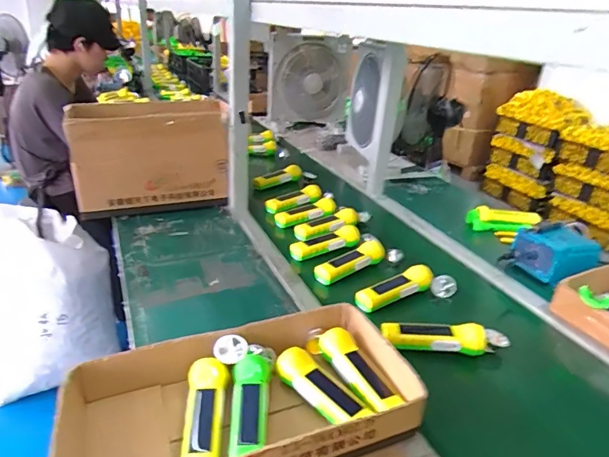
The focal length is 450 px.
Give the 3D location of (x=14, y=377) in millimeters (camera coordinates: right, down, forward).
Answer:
(-892, 456, 1392)

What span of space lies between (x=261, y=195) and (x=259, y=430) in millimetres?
903

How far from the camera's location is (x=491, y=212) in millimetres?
1219

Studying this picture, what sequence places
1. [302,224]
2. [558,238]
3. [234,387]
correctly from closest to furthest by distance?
[234,387] → [558,238] → [302,224]

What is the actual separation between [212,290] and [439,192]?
867mm

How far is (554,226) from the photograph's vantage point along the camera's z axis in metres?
1.040

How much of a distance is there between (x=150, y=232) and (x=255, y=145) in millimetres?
740

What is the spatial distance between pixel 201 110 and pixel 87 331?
2.682ft

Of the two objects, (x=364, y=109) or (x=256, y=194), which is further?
(x=364, y=109)

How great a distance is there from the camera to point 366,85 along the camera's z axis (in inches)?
63.12

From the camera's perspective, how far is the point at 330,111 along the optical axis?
208.7 centimetres

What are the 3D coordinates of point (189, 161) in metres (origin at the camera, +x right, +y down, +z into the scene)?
(-0.291, -0.170, 1.148)

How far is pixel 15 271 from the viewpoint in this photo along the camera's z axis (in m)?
1.415

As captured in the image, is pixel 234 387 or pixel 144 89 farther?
pixel 144 89

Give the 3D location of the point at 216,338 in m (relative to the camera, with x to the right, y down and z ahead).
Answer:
(-0.127, 0.158, 0.656)

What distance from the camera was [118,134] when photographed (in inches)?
42.02

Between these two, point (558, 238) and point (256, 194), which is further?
point (256, 194)

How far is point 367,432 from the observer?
0.545 m

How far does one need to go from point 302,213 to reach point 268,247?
0.178m

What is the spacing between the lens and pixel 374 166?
1.467 m

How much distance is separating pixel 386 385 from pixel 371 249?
0.418 m

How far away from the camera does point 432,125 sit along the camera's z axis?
1.907m

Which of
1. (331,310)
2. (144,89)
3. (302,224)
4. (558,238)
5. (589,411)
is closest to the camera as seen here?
(331,310)
